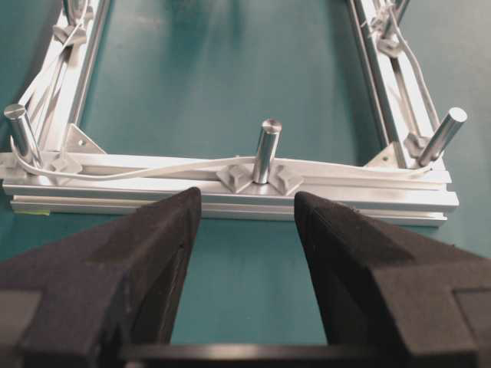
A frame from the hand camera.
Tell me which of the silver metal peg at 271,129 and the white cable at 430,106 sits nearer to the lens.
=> The silver metal peg.
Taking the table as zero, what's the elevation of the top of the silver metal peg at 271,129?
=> 8 centimetres.
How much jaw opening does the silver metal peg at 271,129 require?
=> 1 centimetre.
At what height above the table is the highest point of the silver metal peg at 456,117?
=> 8 centimetres.
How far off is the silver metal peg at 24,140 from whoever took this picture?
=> 29 centimetres.
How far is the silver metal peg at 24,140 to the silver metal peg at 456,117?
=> 27 centimetres.
